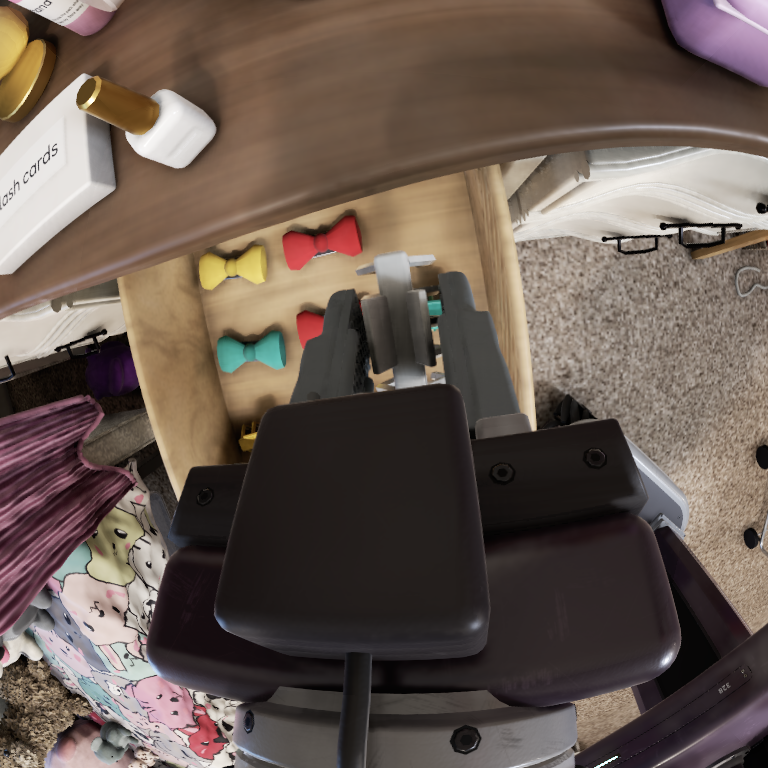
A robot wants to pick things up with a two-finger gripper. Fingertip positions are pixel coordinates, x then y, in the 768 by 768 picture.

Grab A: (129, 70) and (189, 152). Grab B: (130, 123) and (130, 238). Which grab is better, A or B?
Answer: A

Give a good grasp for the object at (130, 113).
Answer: [[124, 158], [170, 77]]

